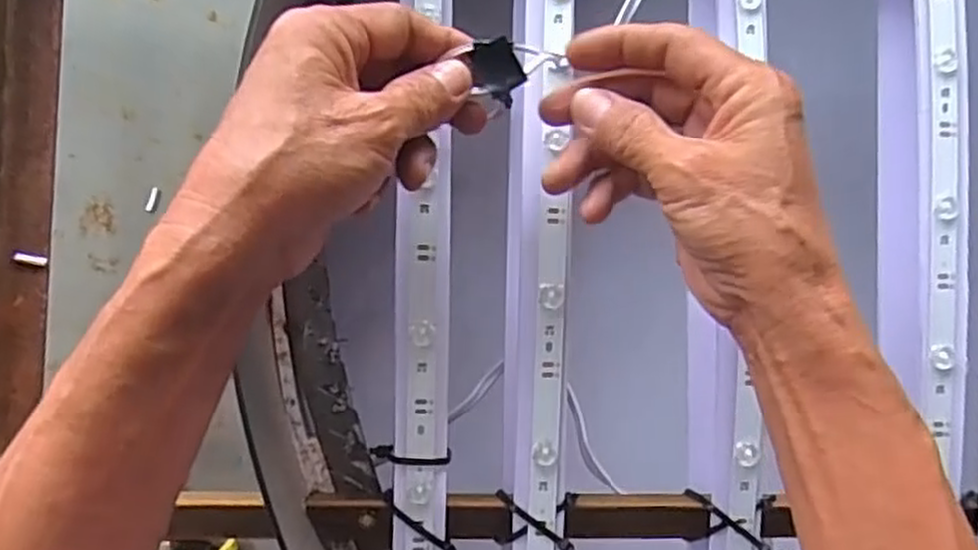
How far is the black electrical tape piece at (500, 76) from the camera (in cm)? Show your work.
Endpoints: (506, 36), (506, 107)
Real size ≈ 3.0 cm
Size in the image = 107 - 36 = 71 px
Focal length ≈ 770 px
Distance = focal length · real size / size in the image = 770 · 3.0 / 71 = 32.5 cm
